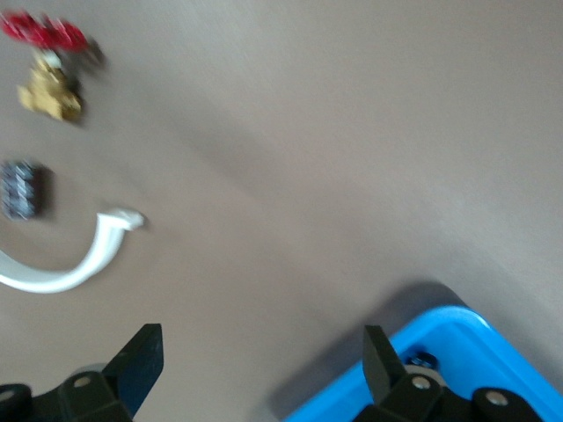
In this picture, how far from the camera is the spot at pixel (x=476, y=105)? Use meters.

Roughly 0.268 meters from the viewpoint.

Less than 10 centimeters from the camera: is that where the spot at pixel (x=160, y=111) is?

no

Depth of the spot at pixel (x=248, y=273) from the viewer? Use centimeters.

31.9 centimeters from the camera.

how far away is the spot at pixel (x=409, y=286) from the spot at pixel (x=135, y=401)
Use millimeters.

Close to 250 millimeters.

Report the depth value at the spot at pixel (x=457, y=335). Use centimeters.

31.6 centimeters or so.

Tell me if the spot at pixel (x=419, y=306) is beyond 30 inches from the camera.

no

